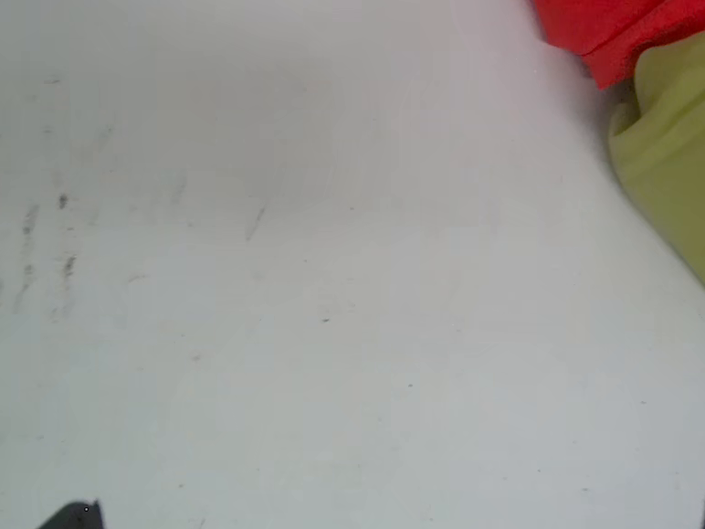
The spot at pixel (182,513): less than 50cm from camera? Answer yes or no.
Yes.
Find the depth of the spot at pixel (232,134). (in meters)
Approximately 0.303m.
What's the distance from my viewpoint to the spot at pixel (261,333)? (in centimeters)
Approximately 28.3cm.
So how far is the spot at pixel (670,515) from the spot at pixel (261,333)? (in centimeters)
Approximately 21.5cm.
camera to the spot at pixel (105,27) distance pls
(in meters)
Approximately 0.302m.
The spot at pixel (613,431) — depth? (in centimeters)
Approximately 30.8cm.
